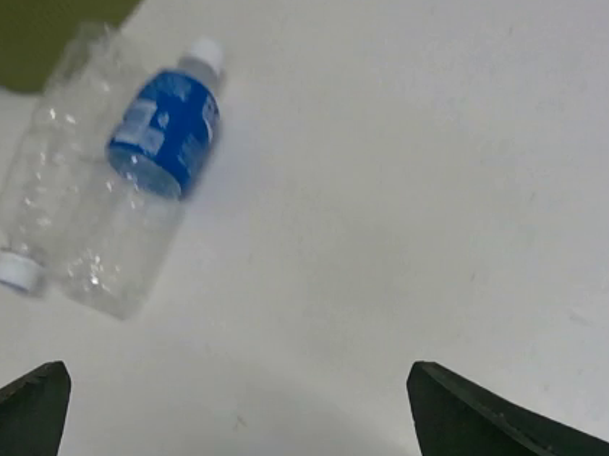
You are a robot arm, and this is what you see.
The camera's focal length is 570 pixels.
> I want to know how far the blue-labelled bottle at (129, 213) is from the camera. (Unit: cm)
43.4 centimetres
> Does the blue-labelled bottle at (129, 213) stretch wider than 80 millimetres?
no
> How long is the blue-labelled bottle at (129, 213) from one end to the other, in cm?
21.4 centimetres
